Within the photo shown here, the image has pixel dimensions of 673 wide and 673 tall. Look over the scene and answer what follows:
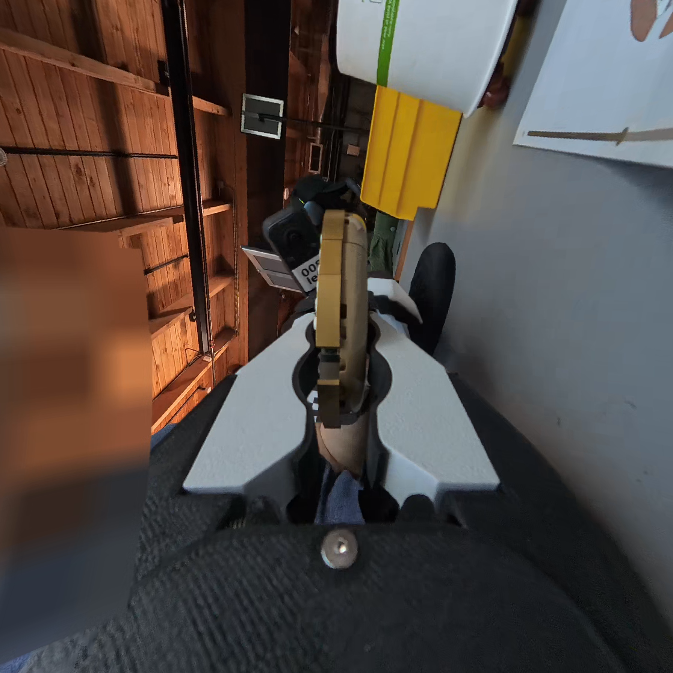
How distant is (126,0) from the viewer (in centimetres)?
290.3

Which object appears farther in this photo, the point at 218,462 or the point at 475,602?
the point at 218,462

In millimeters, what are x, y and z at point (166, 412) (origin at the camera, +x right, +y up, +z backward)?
(-2320, -1062, -4235)

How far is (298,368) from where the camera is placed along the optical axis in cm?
9.8

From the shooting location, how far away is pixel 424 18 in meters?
0.197

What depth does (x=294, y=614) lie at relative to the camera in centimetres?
4.3

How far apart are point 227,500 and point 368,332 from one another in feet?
0.253

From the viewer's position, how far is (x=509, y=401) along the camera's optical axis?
5.38 inches

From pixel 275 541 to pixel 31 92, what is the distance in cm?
363.1

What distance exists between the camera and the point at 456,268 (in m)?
0.259

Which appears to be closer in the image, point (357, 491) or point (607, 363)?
point (607, 363)

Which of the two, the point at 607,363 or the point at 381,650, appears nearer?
the point at 381,650

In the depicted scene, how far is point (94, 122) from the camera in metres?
2.812

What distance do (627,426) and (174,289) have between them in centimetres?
499.8

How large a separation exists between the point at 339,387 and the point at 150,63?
15.485 feet

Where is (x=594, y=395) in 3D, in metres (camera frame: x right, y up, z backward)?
(0.079, -0.018, -0.090)

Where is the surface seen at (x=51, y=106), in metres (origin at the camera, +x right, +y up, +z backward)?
(-2.205, 1.780, -2.441)

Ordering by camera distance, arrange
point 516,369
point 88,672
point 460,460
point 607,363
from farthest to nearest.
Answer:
point 516,369
point 607,363
point 460,460
point 88,672

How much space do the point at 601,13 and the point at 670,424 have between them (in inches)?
6.40

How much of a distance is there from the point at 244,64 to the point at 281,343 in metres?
5.582

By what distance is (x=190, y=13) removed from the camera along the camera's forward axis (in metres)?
3.716

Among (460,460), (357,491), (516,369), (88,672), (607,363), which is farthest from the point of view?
(357,491)

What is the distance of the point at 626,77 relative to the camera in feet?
0.323
